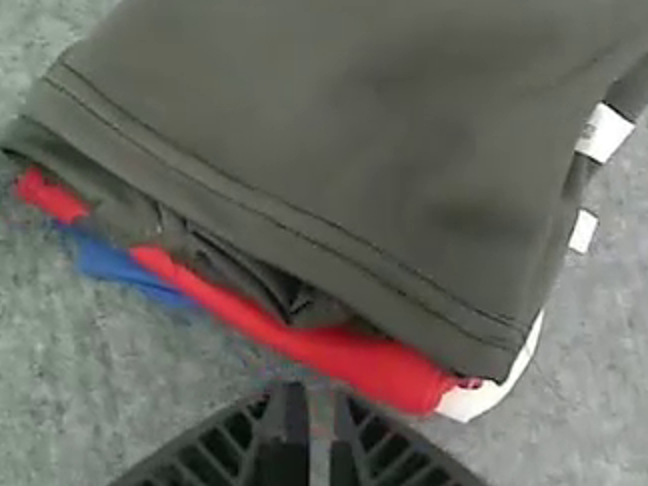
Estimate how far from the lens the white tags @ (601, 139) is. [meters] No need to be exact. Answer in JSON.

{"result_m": 0.26}

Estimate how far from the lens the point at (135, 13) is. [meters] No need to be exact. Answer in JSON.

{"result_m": 0.26}

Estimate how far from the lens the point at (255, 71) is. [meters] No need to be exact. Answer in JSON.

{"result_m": 0.26}

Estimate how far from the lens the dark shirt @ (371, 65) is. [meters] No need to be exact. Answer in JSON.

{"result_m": 0.26}

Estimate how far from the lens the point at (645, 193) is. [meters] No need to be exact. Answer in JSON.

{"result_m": 0.36}

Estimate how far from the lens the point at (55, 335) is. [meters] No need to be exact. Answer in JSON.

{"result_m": 0.29}

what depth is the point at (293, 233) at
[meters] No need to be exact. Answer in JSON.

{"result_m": 0.25}

